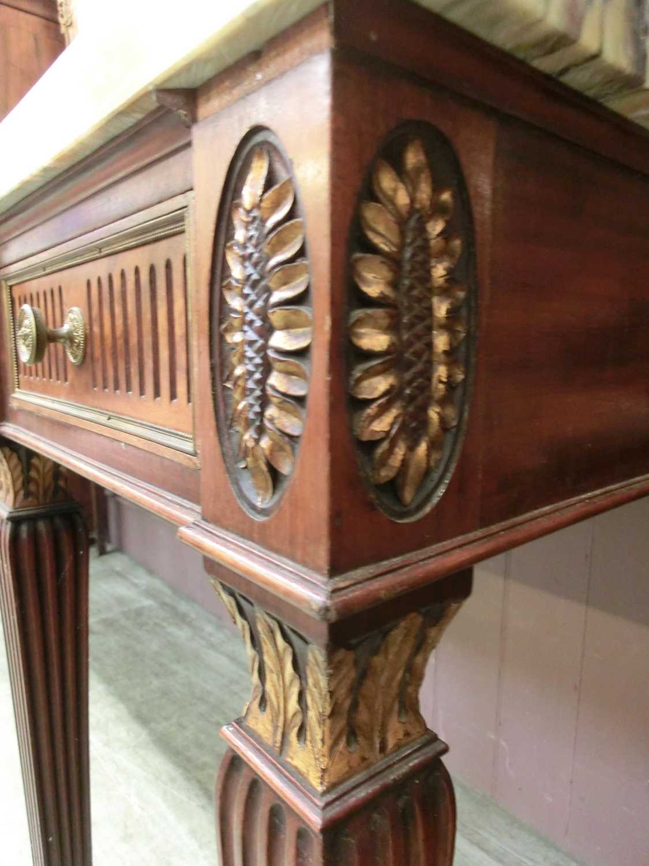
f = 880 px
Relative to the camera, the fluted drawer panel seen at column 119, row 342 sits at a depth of 42 cm.
